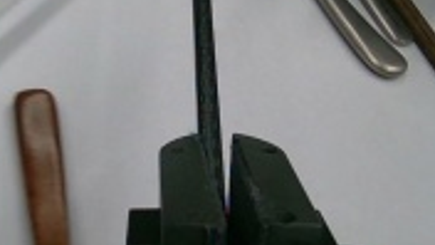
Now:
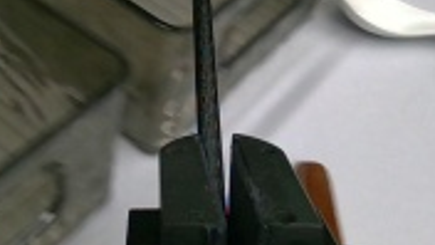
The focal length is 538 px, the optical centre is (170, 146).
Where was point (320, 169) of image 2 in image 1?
[46, 97]
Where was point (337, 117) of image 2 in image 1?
[85, 38]
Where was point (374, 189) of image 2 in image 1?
[122, 113]
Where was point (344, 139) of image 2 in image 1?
[91, 61]
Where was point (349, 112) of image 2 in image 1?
[101, 31]
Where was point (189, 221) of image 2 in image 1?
on the gripper
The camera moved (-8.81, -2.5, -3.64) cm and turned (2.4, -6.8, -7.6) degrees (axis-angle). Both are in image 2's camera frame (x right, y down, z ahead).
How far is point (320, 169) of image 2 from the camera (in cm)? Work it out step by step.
Same point in image 1: (46, 97)
Lens distortion: small
With the camera's turn undone = (46, 97) rotated by (-2.4, 6.8, 7.6) degrees = (118, 109)
Shift in x = 118 - 320 = -202 px
Pixels from centre = 118 - 170 = -52 px
Depth = (focal length × move right - pixels from centre × move ahead) / shift = (538 × (-8.81) - (-52) × (-3.64)) / (-202) = (-4739.78 - 189.28) / (-202) = -4929.06 / (-202) = 24.4 cm
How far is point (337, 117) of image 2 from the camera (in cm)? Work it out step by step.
Same point in image 1: (85, 38)
Lens distortion: small
With the camera's turn undone = (85, 38) rotated by (-2.4, 6.8, 7.6) degrees = (163, 56)
Shift in x = 163 - 337 = -174 px
Pixels from centre = 163 - 170 = -7 px
Depth = (focal length × move right - pixels from centre × move ahead) / shift = (538 × (-8.81) - (-7) × (-3.64)) / (-174) = (-4739.78 - 25.48) / (-174) = -4765.26 / (-174) = 27.4 cm
